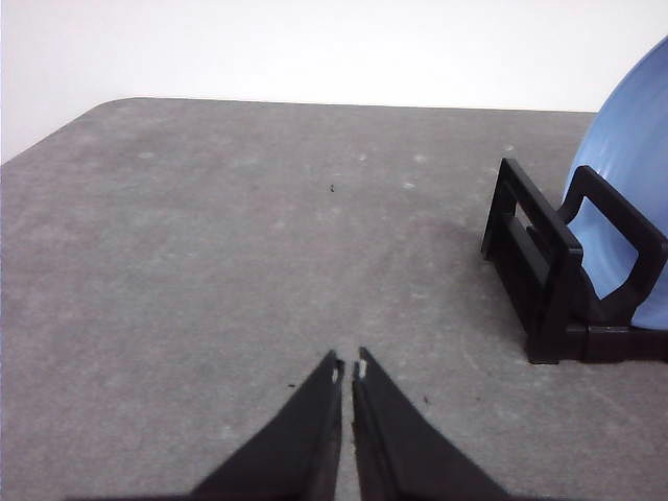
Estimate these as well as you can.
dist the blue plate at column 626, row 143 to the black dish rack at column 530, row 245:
0.120 meters
